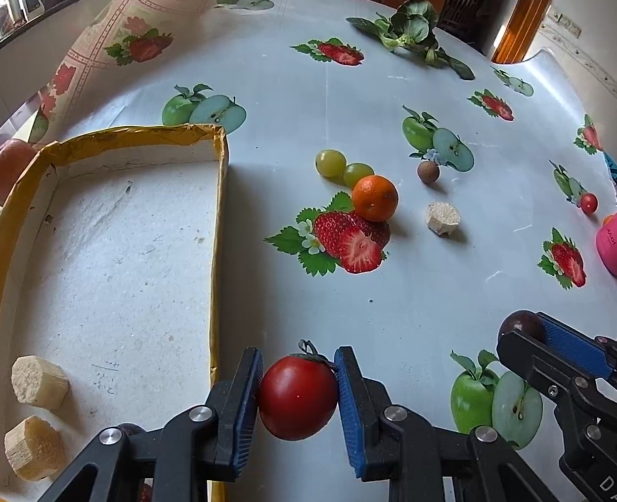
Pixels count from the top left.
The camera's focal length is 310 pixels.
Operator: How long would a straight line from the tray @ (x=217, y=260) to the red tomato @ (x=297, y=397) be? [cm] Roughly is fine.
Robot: 9 centimeters.
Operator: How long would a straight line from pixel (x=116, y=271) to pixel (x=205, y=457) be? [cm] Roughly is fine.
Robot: 18 centimeters.
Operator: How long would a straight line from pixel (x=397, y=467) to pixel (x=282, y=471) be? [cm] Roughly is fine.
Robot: 12 centimeters.
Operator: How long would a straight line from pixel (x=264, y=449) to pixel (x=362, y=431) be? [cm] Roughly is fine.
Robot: 11 centimeters.
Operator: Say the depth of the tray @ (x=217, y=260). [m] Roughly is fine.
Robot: 0.16 meters.
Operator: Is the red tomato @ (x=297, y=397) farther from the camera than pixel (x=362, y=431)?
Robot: Yes.
